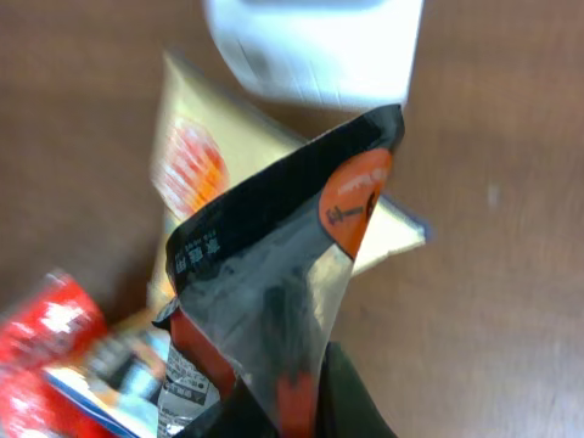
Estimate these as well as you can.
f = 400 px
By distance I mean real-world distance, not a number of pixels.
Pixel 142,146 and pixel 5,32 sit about 0.14m from each other.
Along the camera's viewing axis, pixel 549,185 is 0.20m out.
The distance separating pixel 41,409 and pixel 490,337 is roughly 0.25m.
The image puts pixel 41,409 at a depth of 0.22m.
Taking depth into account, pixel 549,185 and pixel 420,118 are 0.07m apart.
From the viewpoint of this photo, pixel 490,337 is 0.21m away.
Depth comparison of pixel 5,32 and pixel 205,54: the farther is pixel 5,32.
